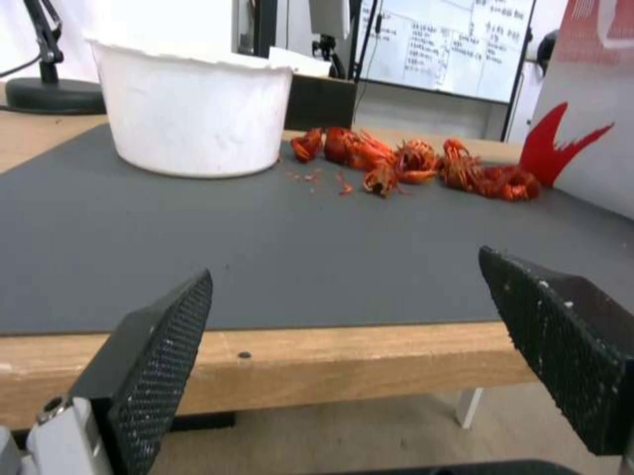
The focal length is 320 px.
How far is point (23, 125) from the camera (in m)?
0.407
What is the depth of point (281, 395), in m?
0.158
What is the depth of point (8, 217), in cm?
21.8
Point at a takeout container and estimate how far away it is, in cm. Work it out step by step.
Location: (195, 113)
Edges: (105, 102), (284, 119)
Size in pixels = √((284 − 105)² + (119 − 102)²) = 180 px
Actual size ≈ 18.3 cm
Distance = focal length × actual size / size in pixels = 320 × 18.3 / 180 = 32.5 cm
